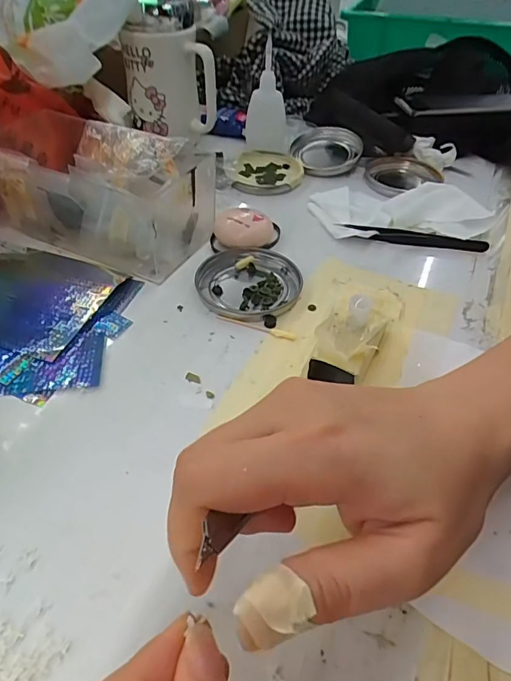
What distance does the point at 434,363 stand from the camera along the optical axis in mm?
312

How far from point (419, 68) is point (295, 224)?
0.413 metres

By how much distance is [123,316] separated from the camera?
330 mm

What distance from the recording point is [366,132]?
0.505 metres

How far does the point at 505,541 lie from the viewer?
23.0 cm

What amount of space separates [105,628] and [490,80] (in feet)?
2.534

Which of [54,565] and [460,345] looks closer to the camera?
[54,565]

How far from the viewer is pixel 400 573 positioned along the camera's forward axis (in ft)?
0.451

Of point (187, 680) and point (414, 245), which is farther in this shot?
point (414, 245)

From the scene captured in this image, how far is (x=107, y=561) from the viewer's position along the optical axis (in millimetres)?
214

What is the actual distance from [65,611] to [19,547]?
0.127ft

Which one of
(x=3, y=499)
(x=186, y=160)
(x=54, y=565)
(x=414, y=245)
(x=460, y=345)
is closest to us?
(x=54, y=565)

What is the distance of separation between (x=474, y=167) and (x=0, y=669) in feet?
1.926

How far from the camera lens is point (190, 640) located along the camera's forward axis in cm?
13.4

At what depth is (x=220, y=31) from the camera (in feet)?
2.067

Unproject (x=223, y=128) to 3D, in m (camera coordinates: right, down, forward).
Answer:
(-0.038, -0.251, 0.551)

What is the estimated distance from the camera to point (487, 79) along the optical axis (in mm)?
647

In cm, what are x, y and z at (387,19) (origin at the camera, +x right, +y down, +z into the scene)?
(20.0, -48.7, 70.6)

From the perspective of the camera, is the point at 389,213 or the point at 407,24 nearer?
the point at 389,213

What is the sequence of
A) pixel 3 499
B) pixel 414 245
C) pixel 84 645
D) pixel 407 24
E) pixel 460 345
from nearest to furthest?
pixel 84 645 < pixel 3 499 < pixel 460 345 < pixel 414 245 < pixel 407 24

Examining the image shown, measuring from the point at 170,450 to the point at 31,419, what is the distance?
84 mm

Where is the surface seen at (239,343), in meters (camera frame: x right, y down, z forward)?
(-0.011, 0.002, 0.316)

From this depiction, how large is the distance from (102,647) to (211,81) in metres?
0.475
